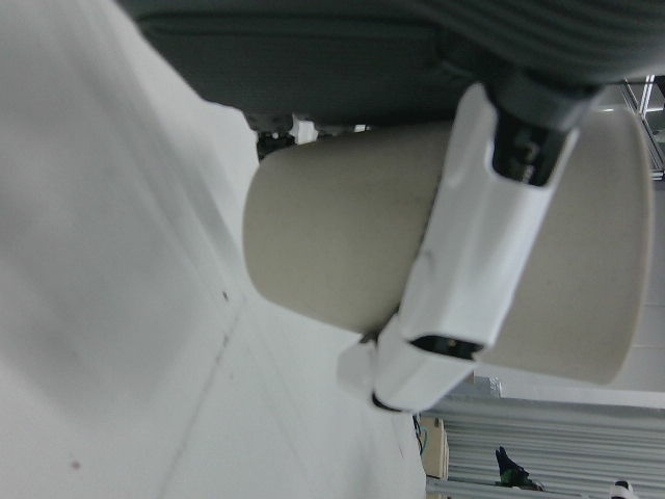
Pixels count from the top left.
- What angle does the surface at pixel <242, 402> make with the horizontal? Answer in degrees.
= 0
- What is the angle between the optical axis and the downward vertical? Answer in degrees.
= 73
